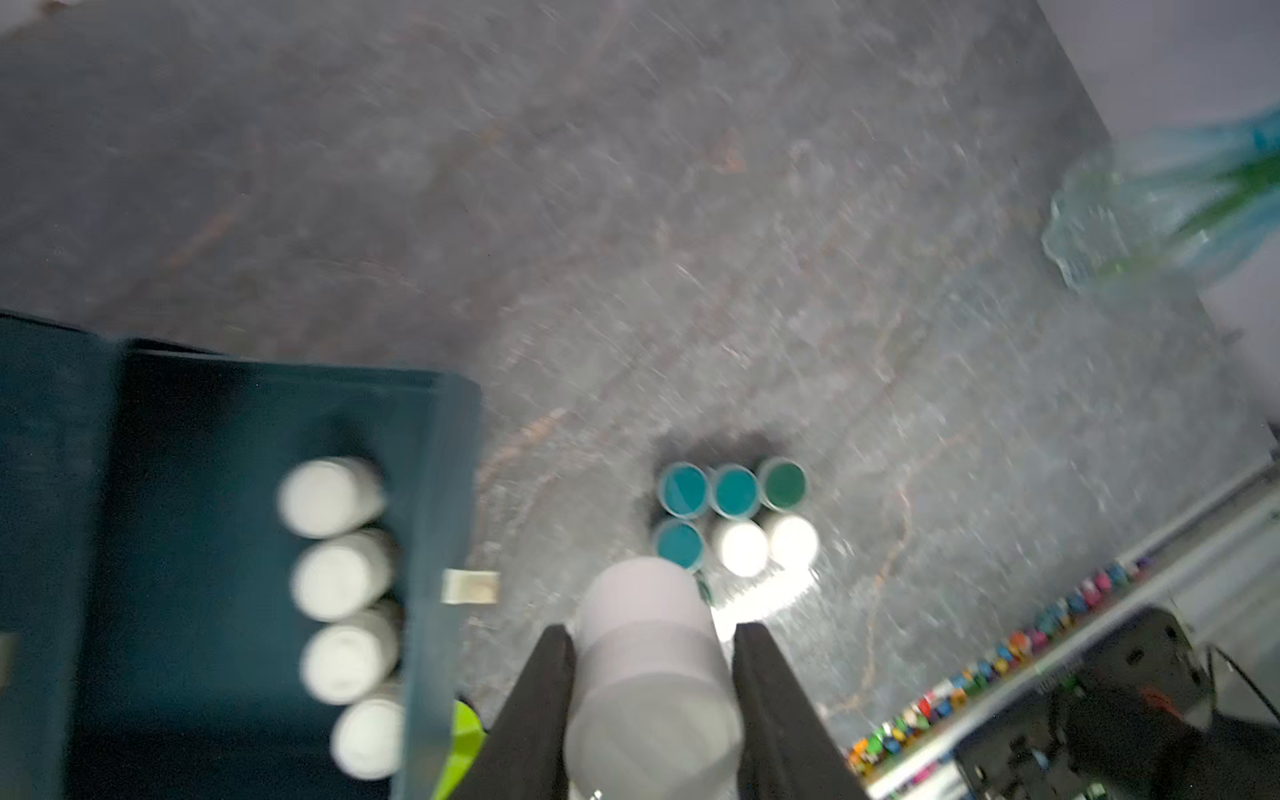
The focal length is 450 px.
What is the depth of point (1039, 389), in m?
0.352
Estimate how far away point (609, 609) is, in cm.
8.1
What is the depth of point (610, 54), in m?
0.347
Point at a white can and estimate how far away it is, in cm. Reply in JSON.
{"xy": [331, 498], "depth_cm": 20.2}
